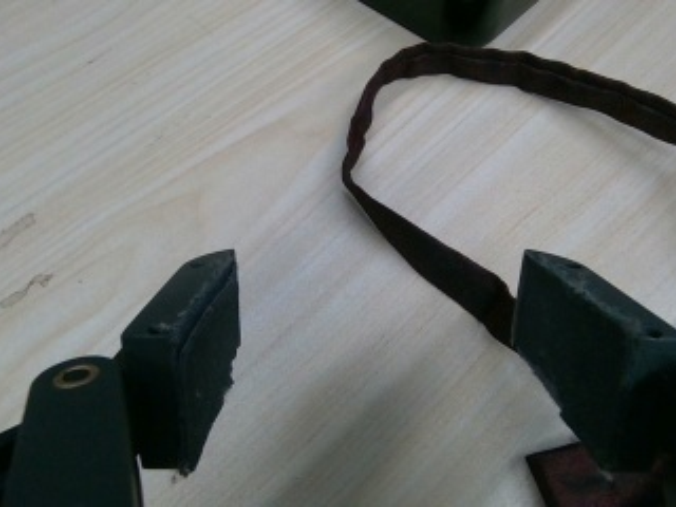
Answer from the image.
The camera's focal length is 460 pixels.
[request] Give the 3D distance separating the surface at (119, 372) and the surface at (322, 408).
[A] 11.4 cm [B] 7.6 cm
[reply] B
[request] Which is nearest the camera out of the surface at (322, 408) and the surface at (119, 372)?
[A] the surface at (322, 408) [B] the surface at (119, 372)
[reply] B
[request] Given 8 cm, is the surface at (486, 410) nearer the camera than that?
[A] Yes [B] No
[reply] B
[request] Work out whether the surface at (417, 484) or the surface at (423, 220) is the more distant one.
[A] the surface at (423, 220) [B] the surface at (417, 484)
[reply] A
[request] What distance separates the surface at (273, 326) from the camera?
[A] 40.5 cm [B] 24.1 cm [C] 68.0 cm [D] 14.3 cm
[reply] D
